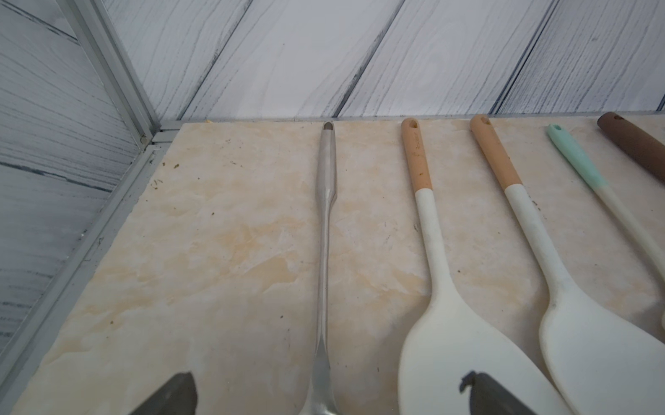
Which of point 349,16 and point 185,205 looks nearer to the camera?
point 185,205

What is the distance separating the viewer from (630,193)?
0.966 ft

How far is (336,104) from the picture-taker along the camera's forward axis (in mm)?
388

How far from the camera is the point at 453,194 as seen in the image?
0.291 meters

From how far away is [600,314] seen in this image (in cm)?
20.1

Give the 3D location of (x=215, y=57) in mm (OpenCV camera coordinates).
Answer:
(-141, -168, 343)

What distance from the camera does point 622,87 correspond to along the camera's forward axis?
1.258 feet

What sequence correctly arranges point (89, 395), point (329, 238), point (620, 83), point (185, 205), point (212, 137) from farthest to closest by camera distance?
point (620, 83) > point (212, 137) > point (185, 205) > point (329, 238) > point (89, 395)

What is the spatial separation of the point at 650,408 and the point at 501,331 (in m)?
0.079

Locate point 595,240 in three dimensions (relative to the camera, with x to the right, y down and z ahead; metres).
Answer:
(0.230, 0.027, 0.254)

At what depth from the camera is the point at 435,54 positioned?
0.352 m

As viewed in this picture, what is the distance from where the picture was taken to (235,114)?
1.277ft

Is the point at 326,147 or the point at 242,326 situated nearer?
the point at 242,326

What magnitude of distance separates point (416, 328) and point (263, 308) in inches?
4.33

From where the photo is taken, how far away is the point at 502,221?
26.7cm

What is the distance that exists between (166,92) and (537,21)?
17.76 inches

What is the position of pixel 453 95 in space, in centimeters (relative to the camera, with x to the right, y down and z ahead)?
(15.9, -13.7, 38.6)

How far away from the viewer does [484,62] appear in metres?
0.359

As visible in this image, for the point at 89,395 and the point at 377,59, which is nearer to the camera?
the point at 89,395

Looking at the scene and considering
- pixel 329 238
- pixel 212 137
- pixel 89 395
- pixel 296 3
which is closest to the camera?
pixel 89 395

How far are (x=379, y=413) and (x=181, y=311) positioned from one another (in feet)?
0.502

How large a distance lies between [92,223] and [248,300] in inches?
8.02

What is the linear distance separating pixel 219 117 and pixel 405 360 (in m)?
0.361
